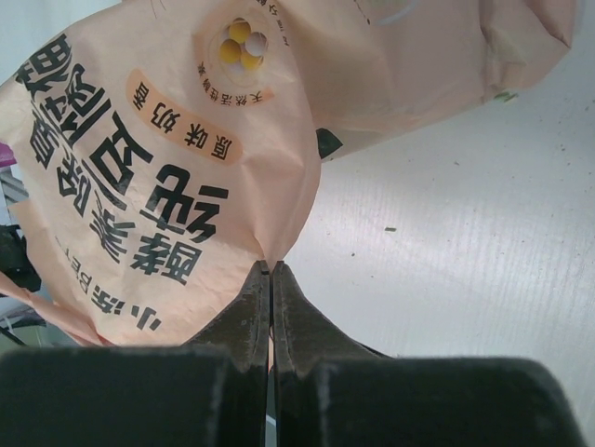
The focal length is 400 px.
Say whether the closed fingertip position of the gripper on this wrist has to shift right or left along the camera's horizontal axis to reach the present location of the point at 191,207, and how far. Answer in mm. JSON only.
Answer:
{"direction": "left", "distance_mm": 27}

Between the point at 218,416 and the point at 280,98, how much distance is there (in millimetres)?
112

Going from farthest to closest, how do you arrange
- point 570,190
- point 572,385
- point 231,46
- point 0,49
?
1. point 0,49
2. point 572,385
3. point 570,190
4. point 231,46

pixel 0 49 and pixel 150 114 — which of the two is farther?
pixel 0 49

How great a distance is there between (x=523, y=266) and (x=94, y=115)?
20.8cm

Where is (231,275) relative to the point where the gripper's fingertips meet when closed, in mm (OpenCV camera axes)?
(-14, 1, -9)

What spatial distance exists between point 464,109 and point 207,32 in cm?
13.0

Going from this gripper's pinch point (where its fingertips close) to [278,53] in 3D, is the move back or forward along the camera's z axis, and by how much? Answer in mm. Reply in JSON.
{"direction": "back", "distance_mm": 21}

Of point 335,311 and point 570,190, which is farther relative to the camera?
point 335,311

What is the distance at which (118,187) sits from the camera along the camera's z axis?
13.5 cm

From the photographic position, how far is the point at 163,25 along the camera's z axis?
0.13m

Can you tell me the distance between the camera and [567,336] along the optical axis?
0.20 meters

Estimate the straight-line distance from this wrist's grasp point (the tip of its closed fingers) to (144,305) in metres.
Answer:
0.05

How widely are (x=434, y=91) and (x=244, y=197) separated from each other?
9.3 centimetres

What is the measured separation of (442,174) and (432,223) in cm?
2.8

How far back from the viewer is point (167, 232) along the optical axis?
13.8 cm

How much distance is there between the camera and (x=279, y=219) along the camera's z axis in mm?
137

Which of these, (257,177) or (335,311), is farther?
(335,311)

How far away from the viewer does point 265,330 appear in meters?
0.09

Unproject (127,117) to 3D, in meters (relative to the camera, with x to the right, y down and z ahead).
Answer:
(-0.057, -0.035, 0.131)

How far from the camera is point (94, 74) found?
0.433 feet

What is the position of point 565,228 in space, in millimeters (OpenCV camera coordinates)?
(126, 2, 193)

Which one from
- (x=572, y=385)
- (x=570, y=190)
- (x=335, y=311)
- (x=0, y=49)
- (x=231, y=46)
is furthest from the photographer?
(x=0, y=49)

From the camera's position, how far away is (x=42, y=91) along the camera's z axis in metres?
0.14

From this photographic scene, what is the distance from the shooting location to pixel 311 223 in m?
0.29

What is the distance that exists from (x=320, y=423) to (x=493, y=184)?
20.4cm

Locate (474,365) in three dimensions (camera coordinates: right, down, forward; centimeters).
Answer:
(1.5, 1.2, 3.4)
